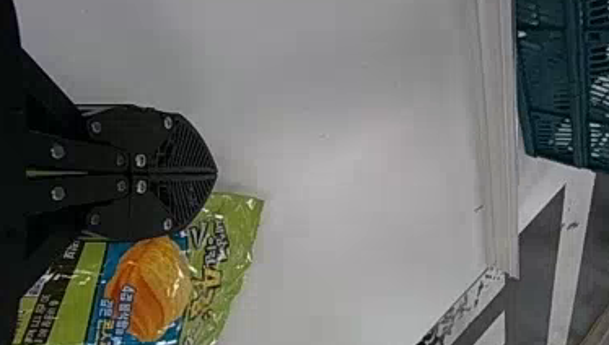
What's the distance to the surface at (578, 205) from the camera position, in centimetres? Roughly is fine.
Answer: I'd estimate 303 centimetres.
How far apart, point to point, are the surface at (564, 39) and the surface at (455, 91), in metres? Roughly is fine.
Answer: Roughly 0.11 metres.
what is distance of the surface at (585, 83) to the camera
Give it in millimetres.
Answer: Around 343 millimetres.
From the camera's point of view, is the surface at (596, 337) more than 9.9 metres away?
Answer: no
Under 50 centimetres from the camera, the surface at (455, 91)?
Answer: yes
